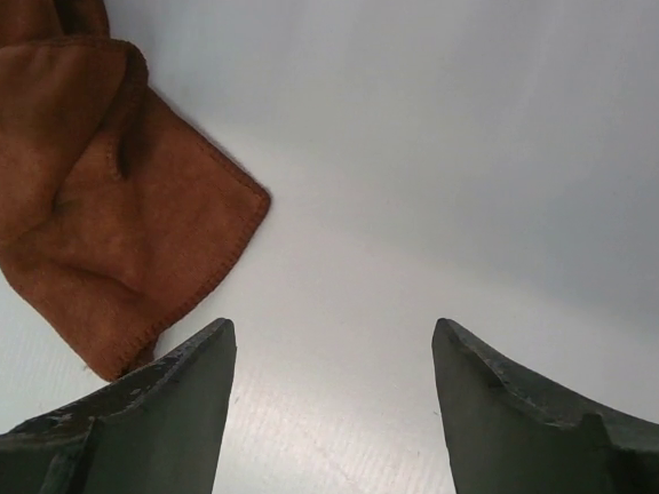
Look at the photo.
<question>How far is it from the fingertips to the rust-brown towel seen at (118, 213)? No need to be exact.</question>
<answer>194 millimeters.</answer>
